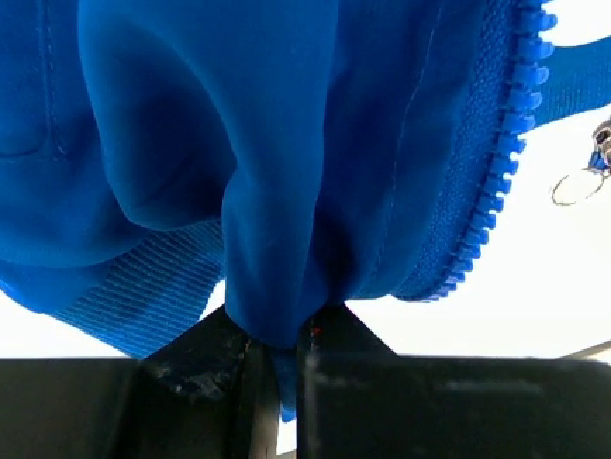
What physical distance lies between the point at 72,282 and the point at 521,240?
16.5cm

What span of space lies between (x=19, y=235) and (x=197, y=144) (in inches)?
1.70

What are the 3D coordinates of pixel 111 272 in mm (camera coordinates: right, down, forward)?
(-44, 10, 128)

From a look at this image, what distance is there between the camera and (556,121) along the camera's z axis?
18.0cm

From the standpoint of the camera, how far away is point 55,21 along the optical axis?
3.81 inches

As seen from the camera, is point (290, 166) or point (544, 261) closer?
point (290, 166)

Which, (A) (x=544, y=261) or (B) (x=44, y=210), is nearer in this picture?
(B) (x=44, y=210)

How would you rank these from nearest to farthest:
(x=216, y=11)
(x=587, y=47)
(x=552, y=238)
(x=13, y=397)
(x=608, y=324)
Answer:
1. (x=13, y=397)
2. (x=216, y=11)
3. (x=587, y=47)
4. (x=552, y=238)
5. (x=608, y=324)

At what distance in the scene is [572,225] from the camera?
223mm

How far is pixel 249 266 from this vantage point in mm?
94

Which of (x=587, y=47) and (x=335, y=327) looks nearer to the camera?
(x=335, y=327)

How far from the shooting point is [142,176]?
0.336 feet

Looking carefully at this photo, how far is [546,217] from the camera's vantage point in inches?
8.37

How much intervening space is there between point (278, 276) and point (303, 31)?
0.133ft

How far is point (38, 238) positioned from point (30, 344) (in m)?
0.07

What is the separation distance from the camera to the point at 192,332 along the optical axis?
0.309 ft

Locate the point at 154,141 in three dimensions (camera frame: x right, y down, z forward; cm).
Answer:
(-2.7, -1.6, 10.0)

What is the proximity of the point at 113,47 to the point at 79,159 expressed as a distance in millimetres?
28

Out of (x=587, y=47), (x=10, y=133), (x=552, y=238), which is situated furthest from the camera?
(x=552, y=238)

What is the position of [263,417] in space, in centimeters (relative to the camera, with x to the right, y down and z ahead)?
(-0.6, 2.9, 8.7)

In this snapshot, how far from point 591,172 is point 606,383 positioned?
7.75 inches

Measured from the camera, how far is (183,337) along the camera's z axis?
0.09m

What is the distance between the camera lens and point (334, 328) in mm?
95
